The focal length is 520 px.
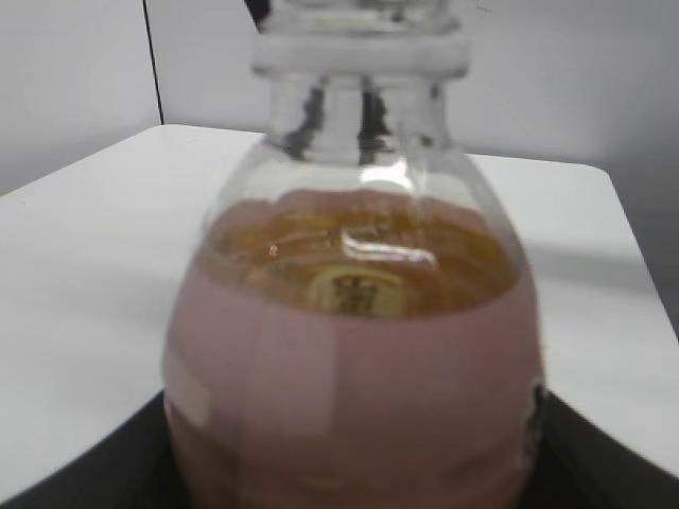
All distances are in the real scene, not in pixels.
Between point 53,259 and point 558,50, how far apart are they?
51.3cm

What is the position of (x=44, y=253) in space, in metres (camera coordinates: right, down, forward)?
(-0.217, 0.012, 0.387)

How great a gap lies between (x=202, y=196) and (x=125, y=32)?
0.985ft

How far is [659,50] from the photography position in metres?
0.524

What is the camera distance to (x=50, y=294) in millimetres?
339

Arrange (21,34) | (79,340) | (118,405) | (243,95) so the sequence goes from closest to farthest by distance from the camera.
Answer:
(118,405) < (79,340) < (21,34) < (243,95)

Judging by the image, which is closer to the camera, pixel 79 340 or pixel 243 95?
pixel 79 340

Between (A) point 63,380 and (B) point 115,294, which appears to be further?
(B) point 115,294

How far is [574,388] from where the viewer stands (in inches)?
10.77

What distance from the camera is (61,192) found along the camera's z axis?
494mm

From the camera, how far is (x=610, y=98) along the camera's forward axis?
556 millimetres

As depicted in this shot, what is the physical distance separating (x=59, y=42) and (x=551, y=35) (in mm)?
525

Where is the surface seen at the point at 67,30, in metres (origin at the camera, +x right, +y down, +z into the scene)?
(-0.299, -0.228, 0.580)

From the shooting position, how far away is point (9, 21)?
0.517 metres

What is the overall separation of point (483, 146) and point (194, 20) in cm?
38.5

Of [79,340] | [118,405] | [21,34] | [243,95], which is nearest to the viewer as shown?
[118,405]

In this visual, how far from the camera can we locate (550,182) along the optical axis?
53.6cm

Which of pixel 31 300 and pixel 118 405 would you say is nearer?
pixel 118 405

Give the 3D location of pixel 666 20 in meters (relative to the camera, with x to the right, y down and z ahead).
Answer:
(0.318, -0.211, 0.511)

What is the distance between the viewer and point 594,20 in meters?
0.529

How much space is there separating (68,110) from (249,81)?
0.212 meters

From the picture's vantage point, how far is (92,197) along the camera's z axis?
483 millimetres

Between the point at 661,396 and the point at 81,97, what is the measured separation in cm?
62.8
